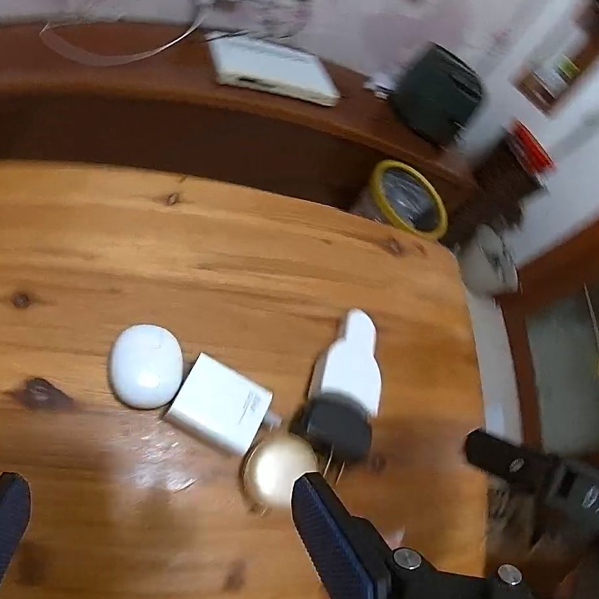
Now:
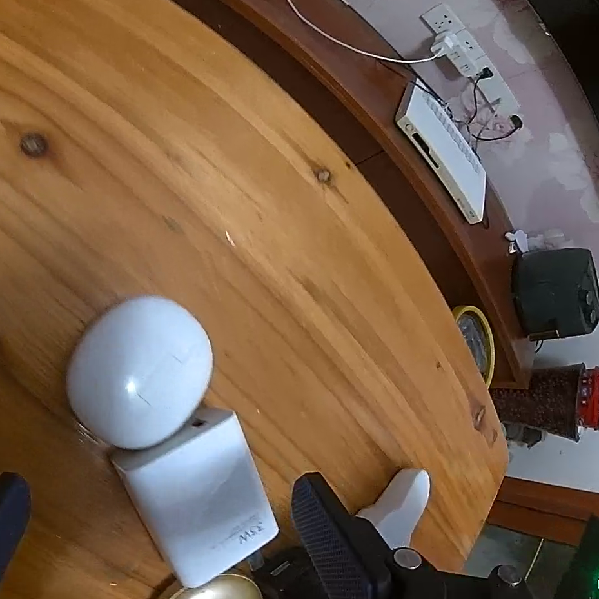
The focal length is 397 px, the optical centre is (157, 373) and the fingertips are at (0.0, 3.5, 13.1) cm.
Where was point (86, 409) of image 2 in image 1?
[132, 401]
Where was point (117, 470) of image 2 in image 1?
[167, 420]
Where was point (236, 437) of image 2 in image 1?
[206, 363]
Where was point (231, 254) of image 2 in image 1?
[152, 281]
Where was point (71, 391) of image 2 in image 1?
[122, 398]
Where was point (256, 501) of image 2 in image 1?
[246, 386]
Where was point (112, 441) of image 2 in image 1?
[154, 407]
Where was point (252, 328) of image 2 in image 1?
[187, 309]
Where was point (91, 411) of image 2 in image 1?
[135, 399]
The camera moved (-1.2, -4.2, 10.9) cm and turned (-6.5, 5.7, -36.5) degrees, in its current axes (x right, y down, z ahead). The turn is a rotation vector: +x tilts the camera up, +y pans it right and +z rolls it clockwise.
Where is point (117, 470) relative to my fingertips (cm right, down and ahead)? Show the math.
Same point in image 1: (167, 420)
Lens distortion: small
Without the rotation = (167, 420) rotated by (6.5, -5.7, 36.5) degrees = (114, 362)
Parallax in y = 362 - 470 = -108 px
Pixels from centre = 362 - 373 = -11 px
Depth = (focal length * move down - pixels from centre * move ahead) / parallax = (397 * (-4.2) - (-11) * 10.9) / (-108) = (-1667.4 - (-119.9)) / (-108) = -1547.5 / (-108) = 14.3 cm
Right of the camera = (x - centre x) * depth / focal length = (117 - 157) * 14.3 / 397 = -1.4 cm
Down from the camera = (y - centre y) * depth / focal length = (470 - 373) * 14.3 / 397 = 3.5 cm
From the fingertips = (right, down, depth) - fingertips = (-1.4, 3.5, 14.3) - (0.0, 3.5, 13.1) = (-1.4, 0.0, 1.2) cm
If I closed now, would that point be between the fingertips? maybe
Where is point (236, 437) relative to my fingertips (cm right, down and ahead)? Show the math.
Same point in image 1: (206, 363)
Lens distortion: small
Without the rotation = (206, 363) rotated by (6.5, -5.7, 36.5) degrees = (179, 340)
Parallax in y = 340 - 437 = -97 px
Pixels from centre = 340 - 373 = -33 px
Depth = (focal length * move down - pixels from centre * move ahead) / parallax = (397 * (-4.2) - (-33) * 10.9) / (-97) = (-1667.4 - (-359.7)) / (-97) = -1307.7 / (-97) = 13.5 cm
Right of the camera = (x - centre x) * depth / focal length = (236 - 157) * 13.5 / 397 = 2.7 cm
Down from the camera = (y - centre y) * depth / focal length = (437 - 373) * 13.5 / 397 = 2.2 cm
From the fingertips = (right, down, depth) - fingertips = (2.7, 2.2, 13.5) - (0.0, 3.5, 13.1) = (2.7, -1.3, 0.4) cm
If I closed now, would that point be between the fingertips? maybe
